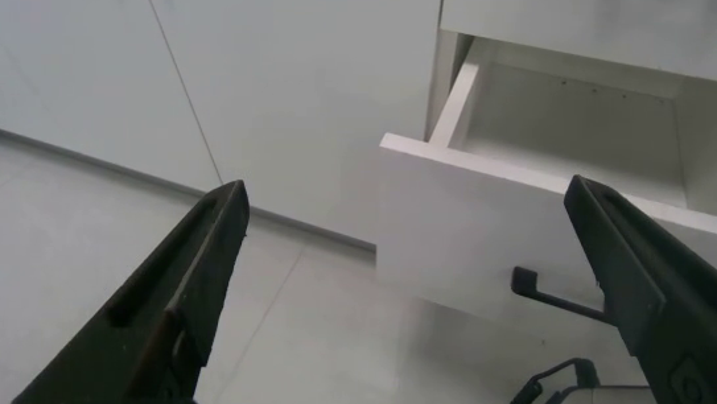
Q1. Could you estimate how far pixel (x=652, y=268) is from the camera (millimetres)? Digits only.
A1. 92

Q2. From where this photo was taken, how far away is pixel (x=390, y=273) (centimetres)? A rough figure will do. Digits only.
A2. 47

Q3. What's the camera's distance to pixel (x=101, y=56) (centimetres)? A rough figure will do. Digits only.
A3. 67

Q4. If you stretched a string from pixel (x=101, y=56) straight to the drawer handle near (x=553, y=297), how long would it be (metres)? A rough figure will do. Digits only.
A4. 0.70

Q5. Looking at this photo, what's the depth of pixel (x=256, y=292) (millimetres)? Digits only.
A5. 820

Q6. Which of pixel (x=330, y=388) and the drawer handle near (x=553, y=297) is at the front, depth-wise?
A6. drawer handle near (x=553, y=297)

